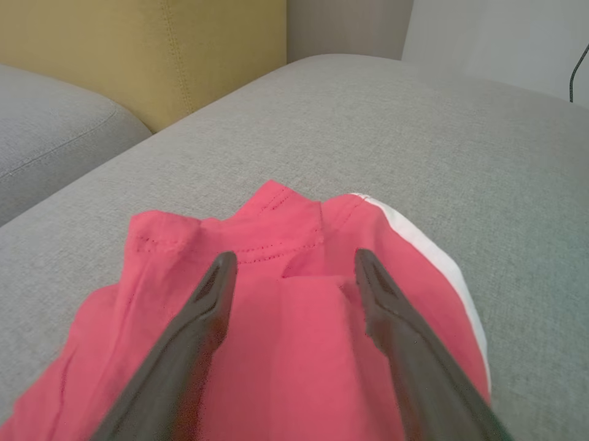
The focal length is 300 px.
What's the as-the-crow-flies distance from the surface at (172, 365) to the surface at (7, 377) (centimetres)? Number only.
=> 14.1
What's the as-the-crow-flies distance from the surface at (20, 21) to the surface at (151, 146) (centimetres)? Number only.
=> 47.7
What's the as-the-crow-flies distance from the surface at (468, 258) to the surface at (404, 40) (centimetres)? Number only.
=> 73.4
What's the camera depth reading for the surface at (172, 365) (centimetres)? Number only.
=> 6.3
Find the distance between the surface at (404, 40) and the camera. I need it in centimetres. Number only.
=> 73.8
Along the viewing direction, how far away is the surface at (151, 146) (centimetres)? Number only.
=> 30.7
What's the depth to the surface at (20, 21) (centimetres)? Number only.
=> 50.8
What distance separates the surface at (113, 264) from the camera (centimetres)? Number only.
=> 18.5
